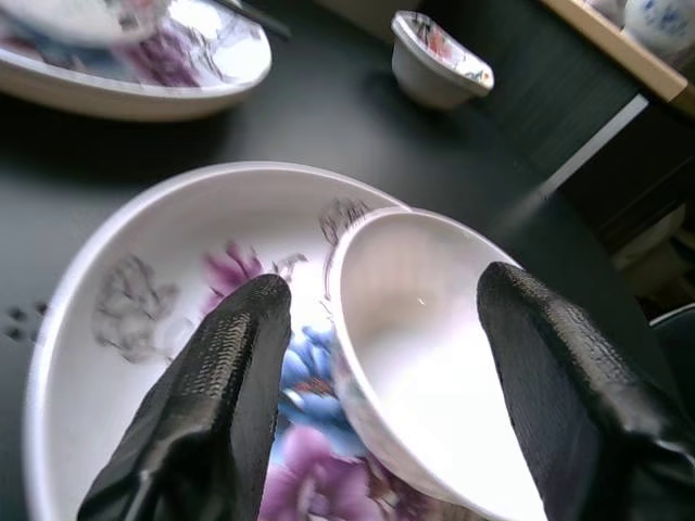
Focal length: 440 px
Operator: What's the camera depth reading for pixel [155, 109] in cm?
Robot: 19.9 cm
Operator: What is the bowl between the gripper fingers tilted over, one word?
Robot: Plate
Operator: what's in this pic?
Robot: A gripper's two black fingers are around a white bowl over a floral plate on a dark surface, with more patterned dishes nearby.
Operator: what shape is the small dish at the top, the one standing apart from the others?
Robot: It looks roughly rectangular with rounded corners and sides that taper toward the base.
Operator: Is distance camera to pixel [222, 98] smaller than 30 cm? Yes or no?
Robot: yes
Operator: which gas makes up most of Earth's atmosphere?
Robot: Nitrogen
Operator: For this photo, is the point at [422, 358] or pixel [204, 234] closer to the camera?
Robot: pixel [204, 234]
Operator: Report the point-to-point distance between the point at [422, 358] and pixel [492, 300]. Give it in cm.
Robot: 11.6 cm
